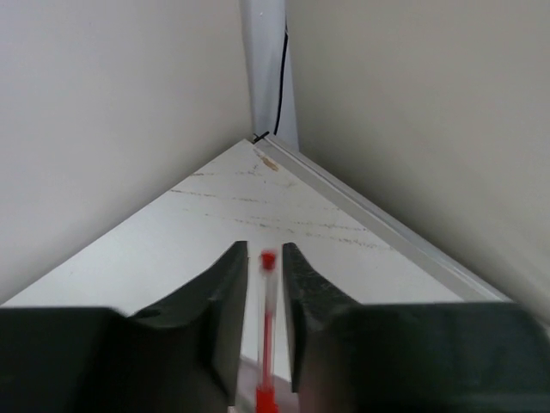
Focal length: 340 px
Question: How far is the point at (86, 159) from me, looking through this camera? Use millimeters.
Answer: 324 millimeters

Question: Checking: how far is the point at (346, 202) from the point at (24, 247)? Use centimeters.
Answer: 35.6 centimeters

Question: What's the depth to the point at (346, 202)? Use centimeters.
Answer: 43.4 centimeters

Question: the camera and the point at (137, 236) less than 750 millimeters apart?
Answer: yes

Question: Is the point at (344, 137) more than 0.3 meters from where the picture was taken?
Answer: yes

